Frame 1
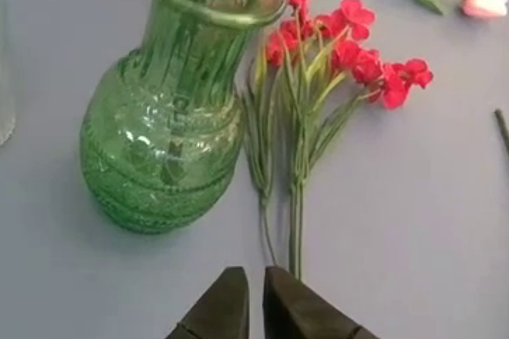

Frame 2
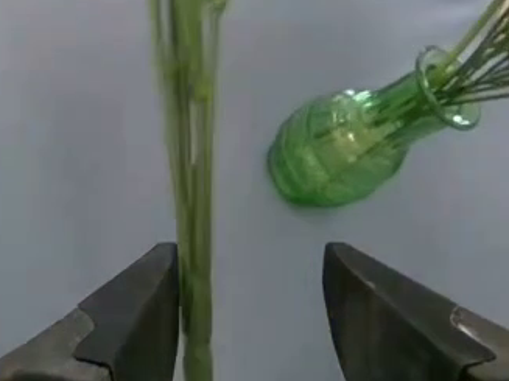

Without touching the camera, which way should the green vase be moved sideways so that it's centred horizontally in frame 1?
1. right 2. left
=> 1. right
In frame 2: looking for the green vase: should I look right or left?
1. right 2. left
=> 1. right
